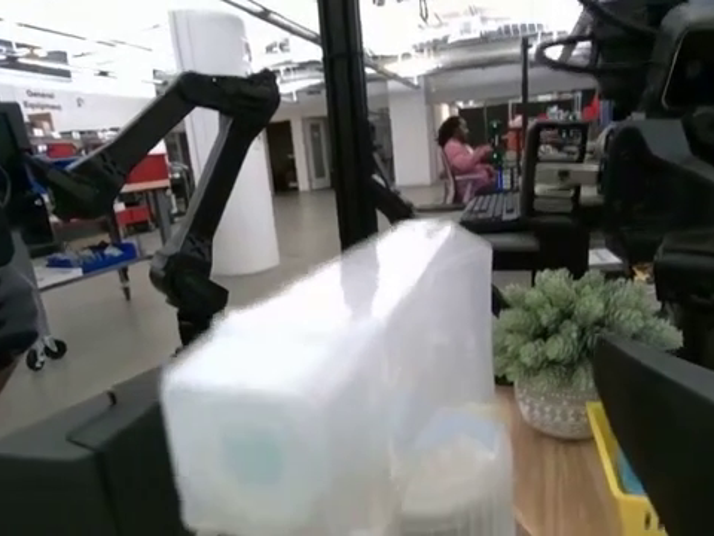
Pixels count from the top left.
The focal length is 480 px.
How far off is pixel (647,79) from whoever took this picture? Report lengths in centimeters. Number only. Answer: 25.3
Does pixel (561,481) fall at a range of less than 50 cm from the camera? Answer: Yes
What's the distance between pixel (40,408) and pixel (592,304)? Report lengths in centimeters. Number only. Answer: 269.4
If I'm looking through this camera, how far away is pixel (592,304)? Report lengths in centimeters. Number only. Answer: 37.9
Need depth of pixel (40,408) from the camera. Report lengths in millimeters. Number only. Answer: 2372
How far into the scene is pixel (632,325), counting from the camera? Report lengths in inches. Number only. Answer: 14.5
